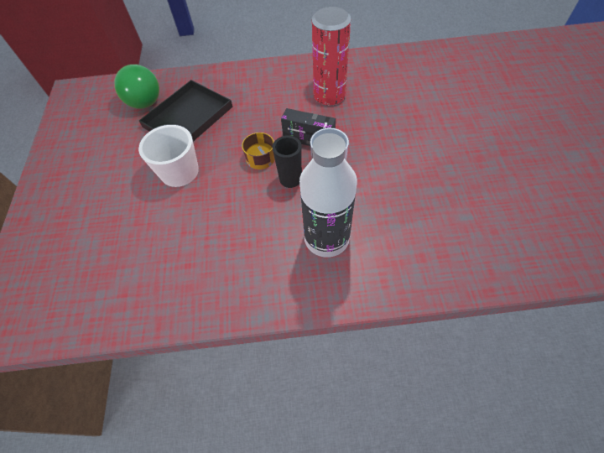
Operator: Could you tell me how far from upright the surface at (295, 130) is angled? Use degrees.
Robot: 0 degrees
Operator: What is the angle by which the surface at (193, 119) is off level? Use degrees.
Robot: 0 degrees
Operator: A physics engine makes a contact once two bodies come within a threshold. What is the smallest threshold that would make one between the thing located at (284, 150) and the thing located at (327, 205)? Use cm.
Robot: 6 cm
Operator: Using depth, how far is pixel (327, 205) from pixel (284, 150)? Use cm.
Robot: 16 cm
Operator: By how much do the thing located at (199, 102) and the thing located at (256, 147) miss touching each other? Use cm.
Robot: 9 cm
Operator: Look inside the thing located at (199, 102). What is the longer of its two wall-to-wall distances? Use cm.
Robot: 11 cm
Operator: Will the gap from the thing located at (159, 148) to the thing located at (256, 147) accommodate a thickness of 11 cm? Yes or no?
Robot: no
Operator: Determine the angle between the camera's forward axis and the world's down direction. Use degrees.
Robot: 31 degrees
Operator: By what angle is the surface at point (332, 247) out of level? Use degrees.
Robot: 90 degrees
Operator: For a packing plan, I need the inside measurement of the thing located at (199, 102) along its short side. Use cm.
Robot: 9 cm
